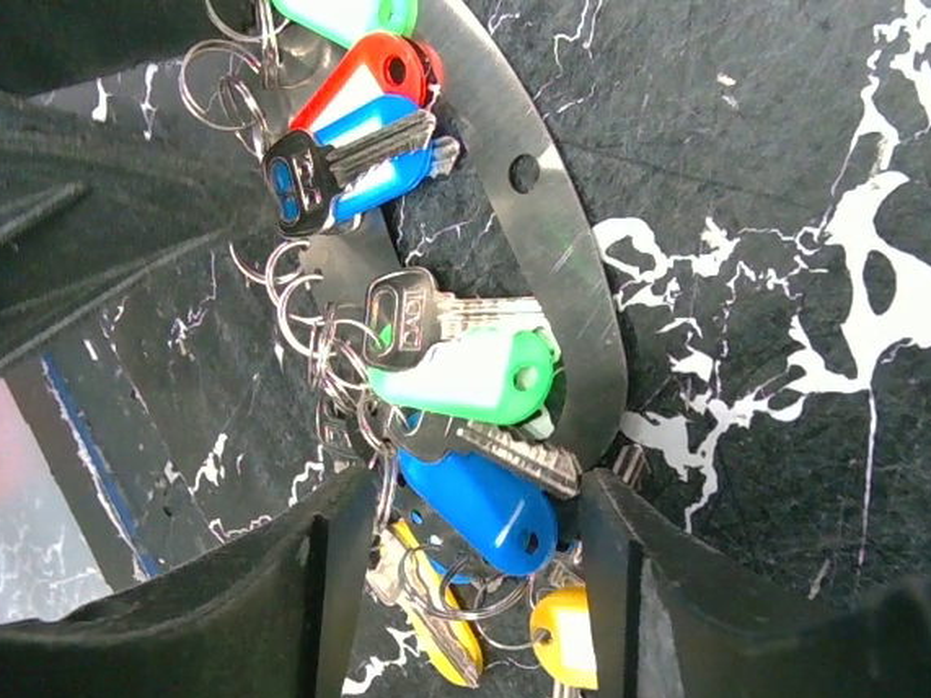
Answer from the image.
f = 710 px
Prompt: After going 1 centimeter forward, am I still short of the green-tagged key near (481, 375)?
Response: Yes.

Prompt: I'm aiming for the yellow tag near (563, 644): left or right from here? Tell me briefly.
Response: From what I can see, right.

Prompt: From the jaws, how far left or right is the green-tagged key near (481, 375)? Tell me briefly.
Response: Probably 0.2 centimeters right.

